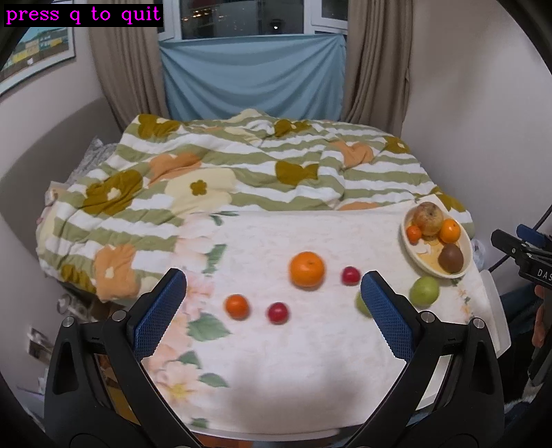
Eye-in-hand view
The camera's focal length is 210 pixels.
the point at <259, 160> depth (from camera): 864 millimetres.
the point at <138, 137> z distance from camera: 890 millimetres.
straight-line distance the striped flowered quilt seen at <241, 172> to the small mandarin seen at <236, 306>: 609 millimetres.
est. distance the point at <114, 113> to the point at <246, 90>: 1026 millimetres.
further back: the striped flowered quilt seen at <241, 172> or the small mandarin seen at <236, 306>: The striped flowered quilt.
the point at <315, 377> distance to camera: 222 millimetres.
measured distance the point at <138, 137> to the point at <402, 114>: 1648 millimetres.
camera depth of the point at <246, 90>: 1334 millimetres.
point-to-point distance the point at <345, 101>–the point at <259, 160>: 916 millimetres.
